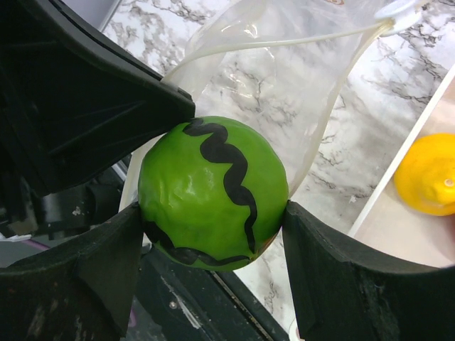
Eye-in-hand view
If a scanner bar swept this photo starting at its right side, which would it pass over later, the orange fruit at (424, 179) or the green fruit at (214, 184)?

The green fruit.

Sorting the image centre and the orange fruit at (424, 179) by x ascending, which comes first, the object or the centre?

The centre.

